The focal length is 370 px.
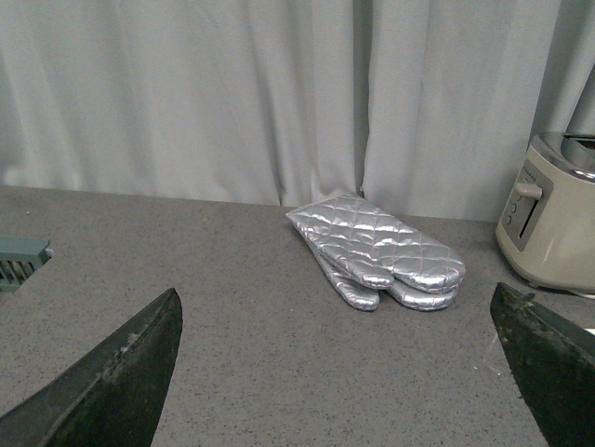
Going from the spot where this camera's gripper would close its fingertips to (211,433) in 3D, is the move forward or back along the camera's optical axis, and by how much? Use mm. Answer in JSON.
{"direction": "forward", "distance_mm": 247}

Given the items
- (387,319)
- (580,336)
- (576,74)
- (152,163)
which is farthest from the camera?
(152,163)

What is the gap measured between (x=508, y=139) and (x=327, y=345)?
43.4 cm

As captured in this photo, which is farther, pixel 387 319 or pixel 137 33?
pixel 137 33

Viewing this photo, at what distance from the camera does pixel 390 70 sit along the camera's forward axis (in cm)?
54.2

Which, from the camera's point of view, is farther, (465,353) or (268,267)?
(268,267)

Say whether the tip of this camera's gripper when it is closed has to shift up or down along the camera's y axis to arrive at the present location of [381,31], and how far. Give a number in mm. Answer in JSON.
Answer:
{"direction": "up", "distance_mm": 296}

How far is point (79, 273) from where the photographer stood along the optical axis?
53.6 centimetres

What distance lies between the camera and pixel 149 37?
0.568m

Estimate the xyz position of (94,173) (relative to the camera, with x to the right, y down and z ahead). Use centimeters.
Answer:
(-39.5, -10.8, 71.8)

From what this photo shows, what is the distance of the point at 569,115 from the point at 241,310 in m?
0.573

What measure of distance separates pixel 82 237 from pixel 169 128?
0.766ft

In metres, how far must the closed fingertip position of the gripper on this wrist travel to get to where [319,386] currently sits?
0.327

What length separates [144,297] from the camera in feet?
1.636

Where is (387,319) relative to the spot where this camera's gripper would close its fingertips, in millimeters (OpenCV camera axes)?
(106, 98, 377)

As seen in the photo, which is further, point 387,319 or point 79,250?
point 79,250

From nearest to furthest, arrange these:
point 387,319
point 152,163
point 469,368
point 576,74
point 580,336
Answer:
point 580,336
point 469,368
point 387,319
point 576,74
point 152,163

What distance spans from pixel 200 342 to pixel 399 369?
0.232 m

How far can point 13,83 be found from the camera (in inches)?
24.60

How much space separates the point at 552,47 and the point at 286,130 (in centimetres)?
41.2

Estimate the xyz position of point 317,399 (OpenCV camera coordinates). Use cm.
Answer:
(2.1, 17.5, 38.2)

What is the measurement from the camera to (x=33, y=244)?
1.878 ft

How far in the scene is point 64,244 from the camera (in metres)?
0.592

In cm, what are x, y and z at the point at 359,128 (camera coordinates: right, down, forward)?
(10.4, -16.8, 62.2)

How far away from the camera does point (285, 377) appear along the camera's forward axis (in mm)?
402

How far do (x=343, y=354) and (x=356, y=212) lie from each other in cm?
26.3

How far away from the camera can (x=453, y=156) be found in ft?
2.040
